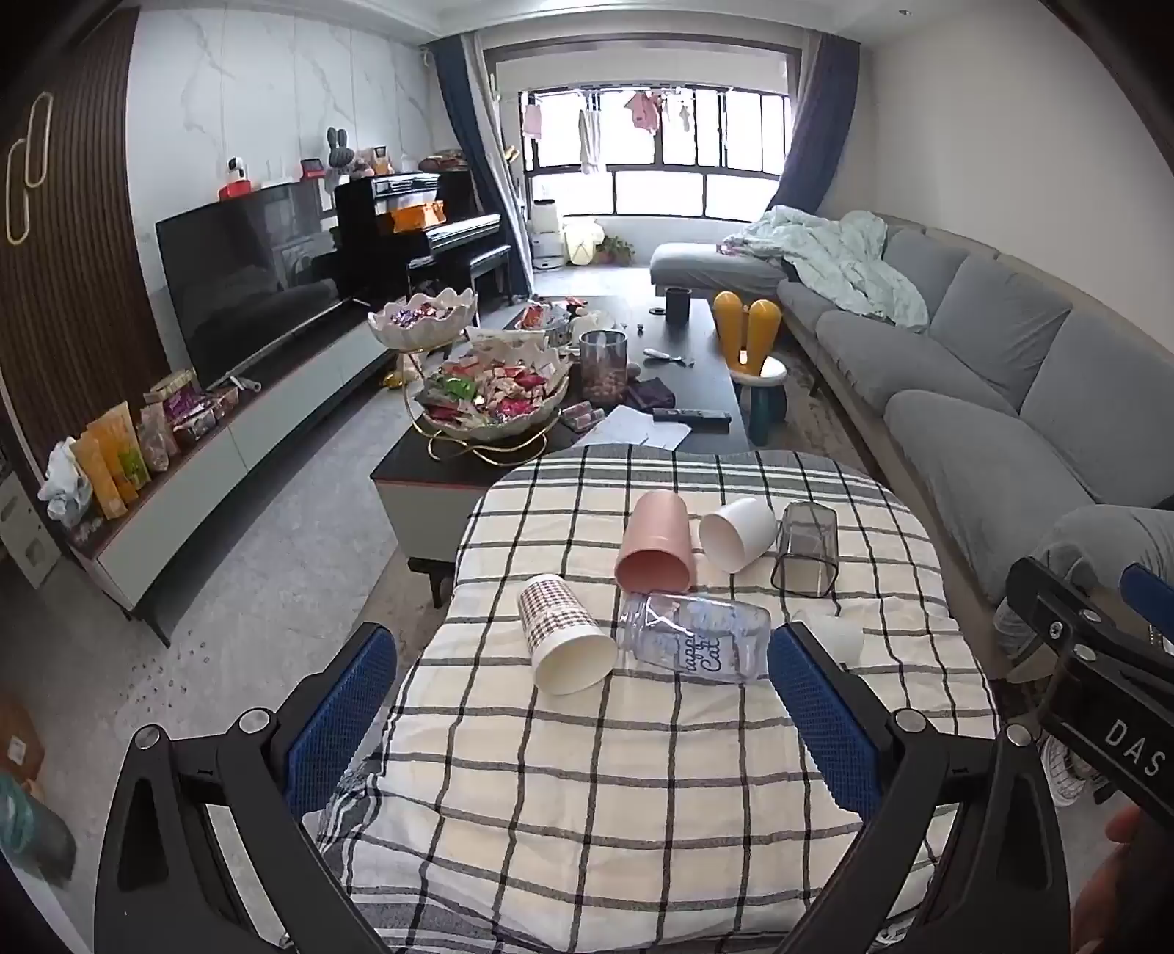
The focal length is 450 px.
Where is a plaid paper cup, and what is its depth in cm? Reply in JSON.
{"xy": [562, 632], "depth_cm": 33.8}
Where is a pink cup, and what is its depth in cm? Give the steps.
Pixel: (655, 544)
Edge pixels: (623, 542), (691, 542)
Apparent size = 691 - 623 = 68 px
Actual size ≈ 6.5 cm
Depth = focal length · actual size / apparent size = 450 · 6.5 / 68 = 43.0 cm
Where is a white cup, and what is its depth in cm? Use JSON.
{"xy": [738, 533], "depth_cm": 42.1}
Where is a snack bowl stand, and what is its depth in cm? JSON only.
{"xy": [492, 401], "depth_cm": 77.7}
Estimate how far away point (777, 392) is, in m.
1.53
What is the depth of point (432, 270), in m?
2.32
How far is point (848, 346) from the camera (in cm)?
129.6
